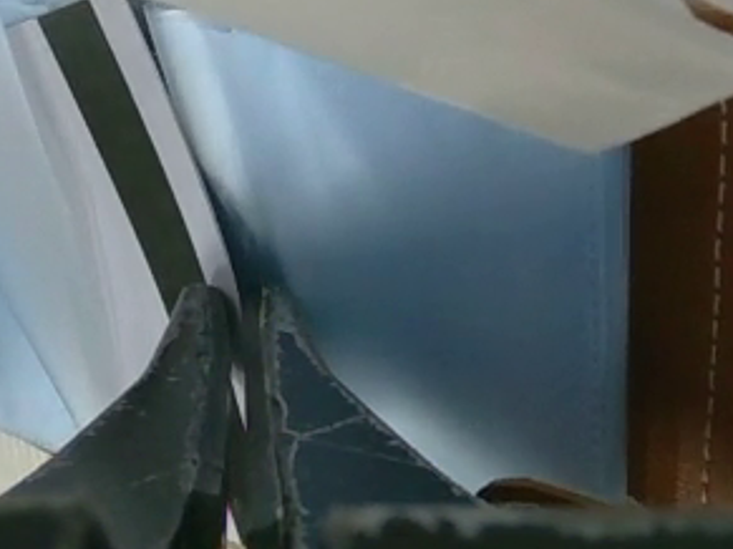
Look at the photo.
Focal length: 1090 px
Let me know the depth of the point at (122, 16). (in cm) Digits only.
14.0

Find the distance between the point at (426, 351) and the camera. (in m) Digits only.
0.139

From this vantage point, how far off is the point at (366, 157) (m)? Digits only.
0.130

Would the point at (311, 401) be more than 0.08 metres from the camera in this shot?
Yes.

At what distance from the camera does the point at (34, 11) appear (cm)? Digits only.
14.8

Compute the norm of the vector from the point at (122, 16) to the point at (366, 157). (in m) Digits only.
0.039

